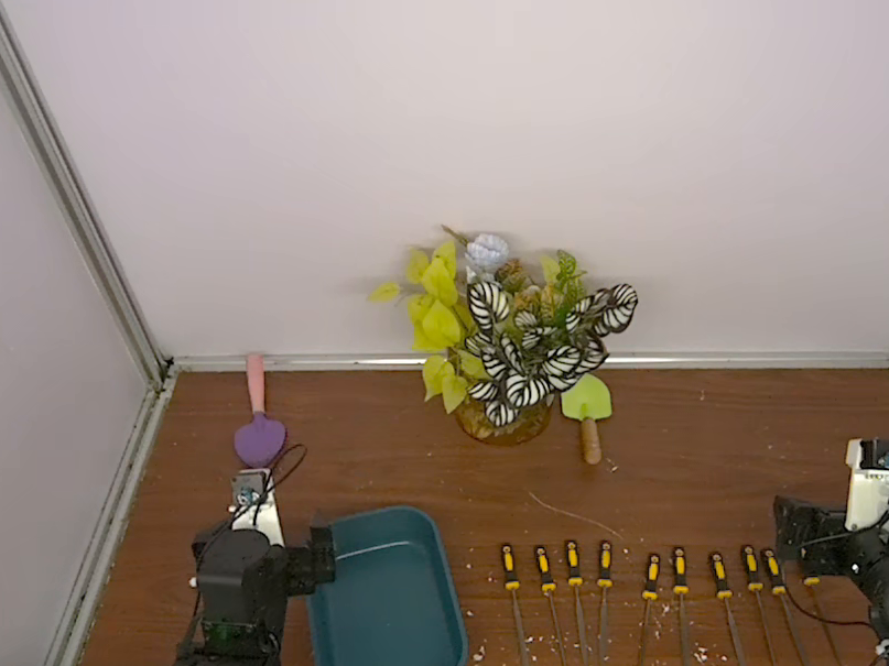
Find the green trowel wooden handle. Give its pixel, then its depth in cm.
(591, 402), 119.3 cm
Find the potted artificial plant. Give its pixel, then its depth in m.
(498, 338), 0.901 m
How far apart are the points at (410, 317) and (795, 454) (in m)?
0.579
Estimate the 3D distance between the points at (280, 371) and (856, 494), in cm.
84.1
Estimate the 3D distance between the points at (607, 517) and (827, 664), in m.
0.313
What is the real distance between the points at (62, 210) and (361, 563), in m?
0.592
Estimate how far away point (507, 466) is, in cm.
112.0
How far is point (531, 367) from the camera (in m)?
0.909
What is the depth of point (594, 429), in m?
1.139
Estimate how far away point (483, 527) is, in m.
1.056
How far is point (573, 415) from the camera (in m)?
1.168
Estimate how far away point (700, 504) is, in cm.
107.5
